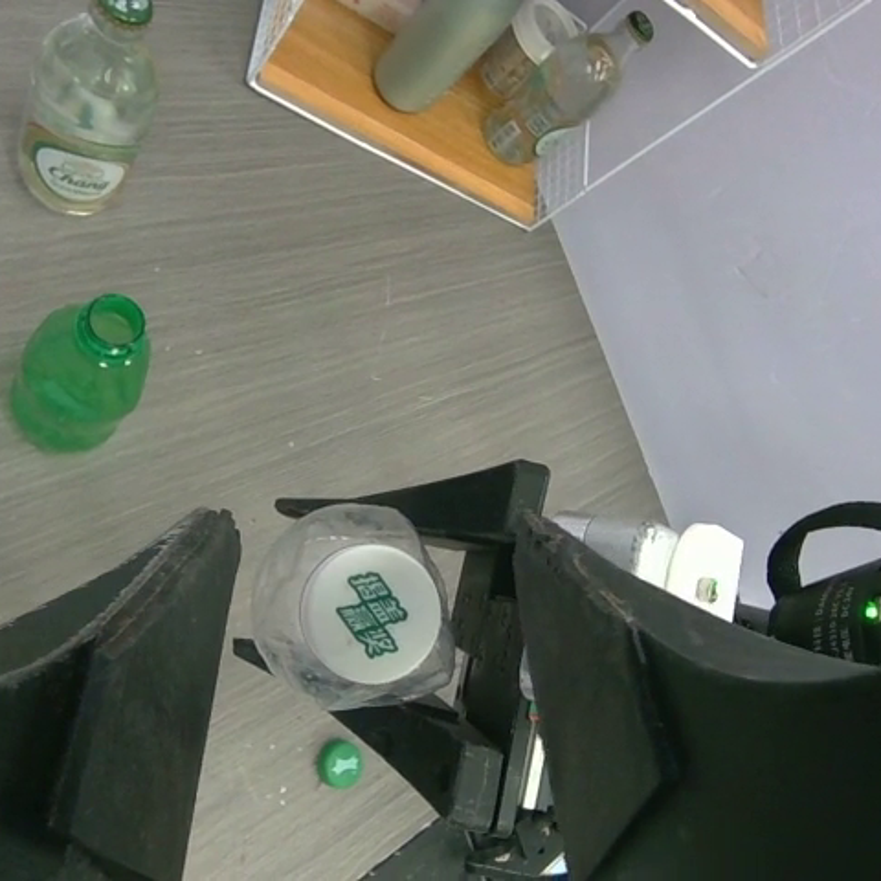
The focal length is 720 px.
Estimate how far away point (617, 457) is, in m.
0.712
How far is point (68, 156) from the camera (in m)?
0.406
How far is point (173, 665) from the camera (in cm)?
10.6
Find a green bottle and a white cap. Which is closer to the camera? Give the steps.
Green bottle: at (87, 356), depth ≈ 32.0 cm
White cap: at (373, 615), depth ≈ 15.1 cm
Comparison: 15.1 < 32.0
Closer to the camera: white cap
